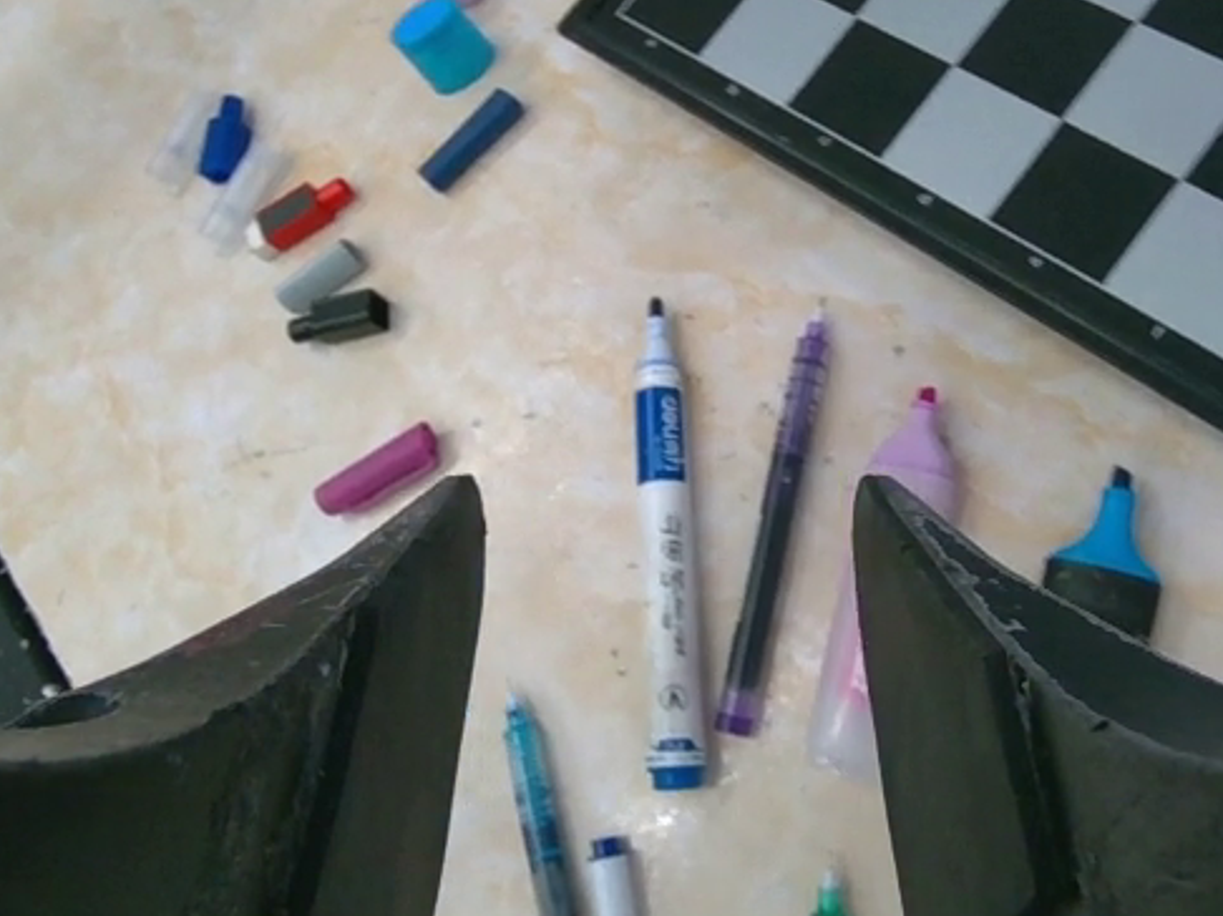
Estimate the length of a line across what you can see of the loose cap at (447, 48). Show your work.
True span ≈ 3.2 cm
Edges: (413, 9), (475, 81)
Span in pixels = √((475 - 413)² + (81 - 9)²) = 95 px
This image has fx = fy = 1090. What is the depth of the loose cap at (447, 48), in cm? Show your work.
Distance from the camera = focal length · true span / span in pixels = 1090 · 3.2 / 95 = 36.7 cm
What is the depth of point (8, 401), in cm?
40.7
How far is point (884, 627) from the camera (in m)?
0.128
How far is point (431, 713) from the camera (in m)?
0.118
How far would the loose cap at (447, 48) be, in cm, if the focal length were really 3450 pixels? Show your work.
Distance from the camera = focal length · true span / span in pixels = 3450 · 3.2 / 95 = 116.2 cm
